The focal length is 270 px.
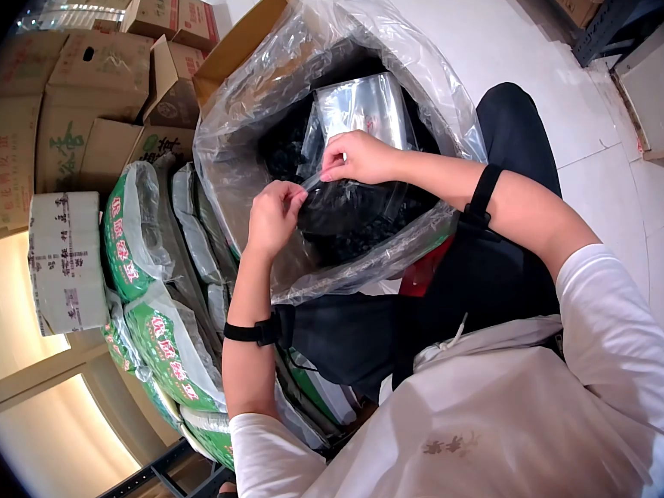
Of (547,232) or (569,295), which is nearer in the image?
(569,295)

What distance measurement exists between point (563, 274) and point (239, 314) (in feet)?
1.313

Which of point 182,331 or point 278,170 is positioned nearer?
point 182,331

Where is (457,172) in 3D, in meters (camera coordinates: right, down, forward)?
(0.148, -0.091, 0.281)

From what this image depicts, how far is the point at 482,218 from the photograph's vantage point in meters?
0.282

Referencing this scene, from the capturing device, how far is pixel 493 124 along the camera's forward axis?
318 mm

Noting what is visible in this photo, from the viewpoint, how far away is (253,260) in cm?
36.4

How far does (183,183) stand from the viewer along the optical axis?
2.356 ft

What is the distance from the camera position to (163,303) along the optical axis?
558mm

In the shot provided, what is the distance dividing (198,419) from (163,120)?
926 millimetres

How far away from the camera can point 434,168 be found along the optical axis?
0.971ft

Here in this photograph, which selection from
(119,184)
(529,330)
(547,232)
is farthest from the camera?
(119,184)

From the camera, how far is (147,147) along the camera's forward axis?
2.097 ft

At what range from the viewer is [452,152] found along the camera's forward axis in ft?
1.078

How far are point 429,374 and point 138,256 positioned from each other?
68.6 centimetres

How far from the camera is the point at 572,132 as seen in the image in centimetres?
55.5

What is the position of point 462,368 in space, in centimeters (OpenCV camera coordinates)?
(15.8, 14.8, 27.1)

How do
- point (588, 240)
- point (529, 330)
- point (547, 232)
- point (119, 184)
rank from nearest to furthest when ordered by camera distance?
1. point (588, 240)
2. point (547, 232)
3. point (529, 330)
4. point (119, 184)

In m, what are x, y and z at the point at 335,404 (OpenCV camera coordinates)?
(0.006, 0.618, 0.920)

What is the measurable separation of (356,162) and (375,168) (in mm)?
28

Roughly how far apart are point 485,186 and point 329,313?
384mm

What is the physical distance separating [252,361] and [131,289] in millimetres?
546

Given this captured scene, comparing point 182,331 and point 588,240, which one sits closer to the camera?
point 588,240
